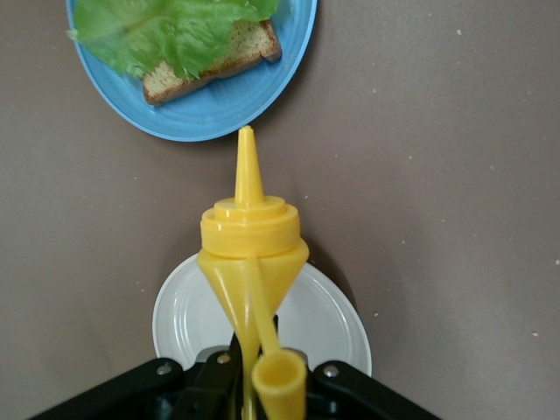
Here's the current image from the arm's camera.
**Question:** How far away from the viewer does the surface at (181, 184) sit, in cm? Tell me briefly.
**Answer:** The surface at (181, 184) has a depth from the camera of 30.7 cm.

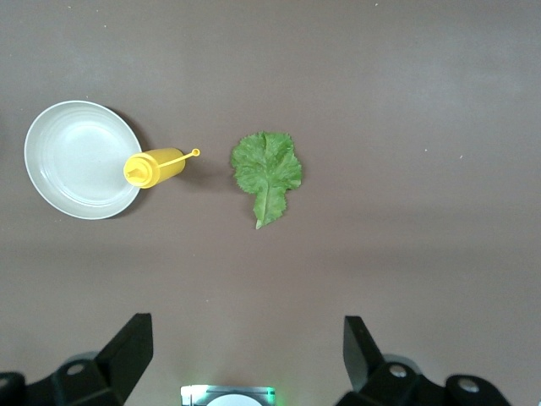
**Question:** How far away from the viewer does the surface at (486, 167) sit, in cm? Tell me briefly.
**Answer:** The surface at (486, 167) has a depth from the camera of 57.3 cm.

